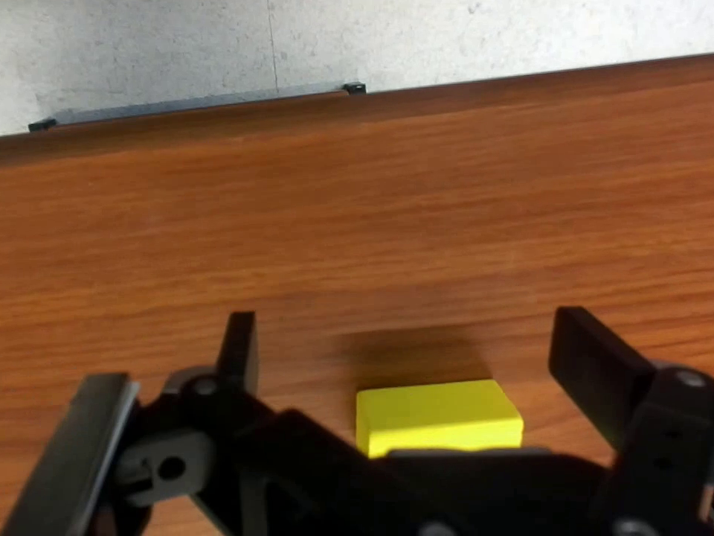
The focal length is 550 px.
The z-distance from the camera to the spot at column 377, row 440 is 215 mm.
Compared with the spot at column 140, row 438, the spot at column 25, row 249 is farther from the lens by 88 mm.
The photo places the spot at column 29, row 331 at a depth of 204 mm.
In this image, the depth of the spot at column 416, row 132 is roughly 199 mm.
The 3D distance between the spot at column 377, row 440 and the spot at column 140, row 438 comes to 127 mm.
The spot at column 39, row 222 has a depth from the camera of 190 mm.
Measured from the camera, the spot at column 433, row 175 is 206 mm away.
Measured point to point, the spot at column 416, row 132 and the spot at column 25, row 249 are 149 mm apart.
